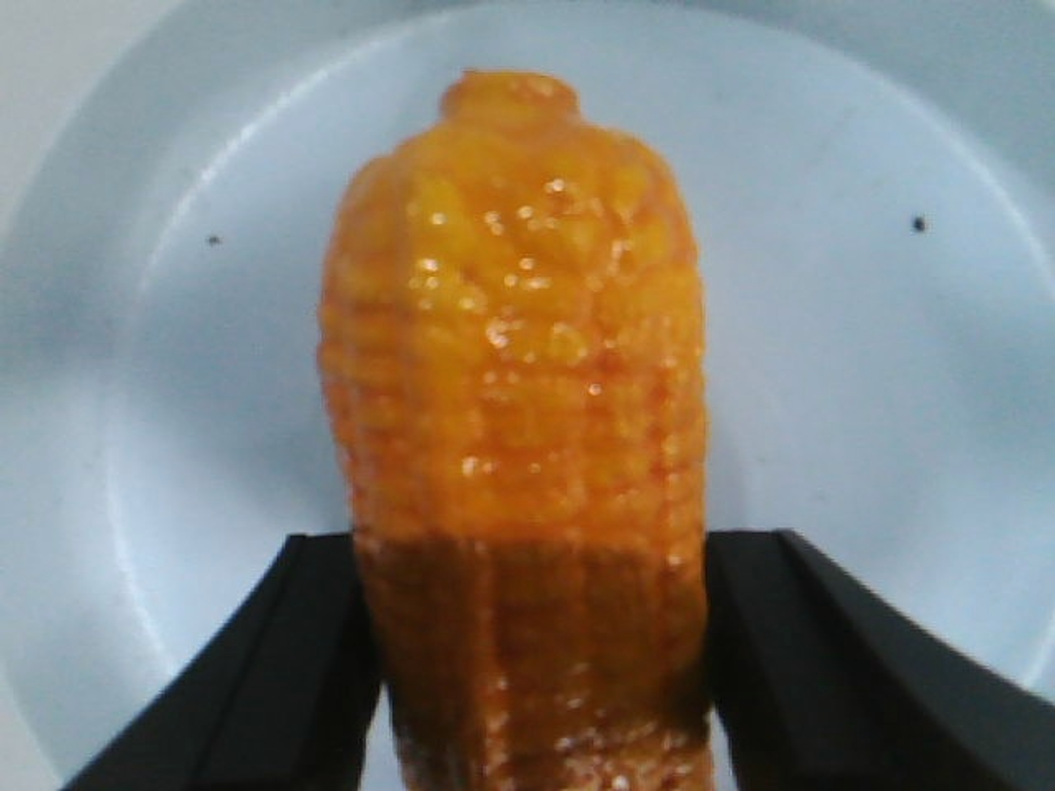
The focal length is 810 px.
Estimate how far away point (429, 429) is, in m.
0.082
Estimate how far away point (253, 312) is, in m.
0.130
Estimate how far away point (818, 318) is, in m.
0.123
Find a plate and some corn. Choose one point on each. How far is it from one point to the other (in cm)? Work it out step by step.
Plate: pixel (859, 149), depth ≈ 11.7 cm
Corn: pixel (511, 312), depth ≈ 8.0 cm
Offset across the image ≈ 5.6 cm
Depth offset = 11.7 - 8.0 = 3.7 cm
Distance = √(offset across the image² + depth offset²) = √(5.6² + 3.7²) = 6.7 cm
